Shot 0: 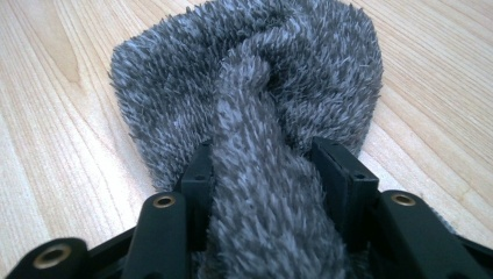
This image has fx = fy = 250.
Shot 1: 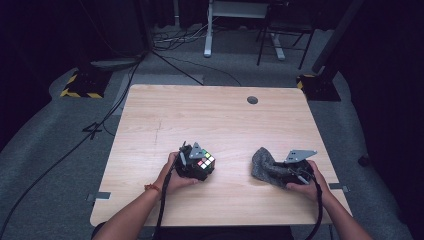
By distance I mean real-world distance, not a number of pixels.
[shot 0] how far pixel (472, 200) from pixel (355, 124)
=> ~7.2 cm.
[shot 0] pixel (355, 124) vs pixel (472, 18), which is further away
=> Pixel (472, 18).
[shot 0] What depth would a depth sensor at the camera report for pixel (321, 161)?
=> ~8.2 cm.
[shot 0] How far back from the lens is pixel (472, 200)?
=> ~11.5 cm.
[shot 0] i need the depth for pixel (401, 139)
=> ~12.8 cm.
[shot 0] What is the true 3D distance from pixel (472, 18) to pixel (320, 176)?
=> ~17.8 cm.
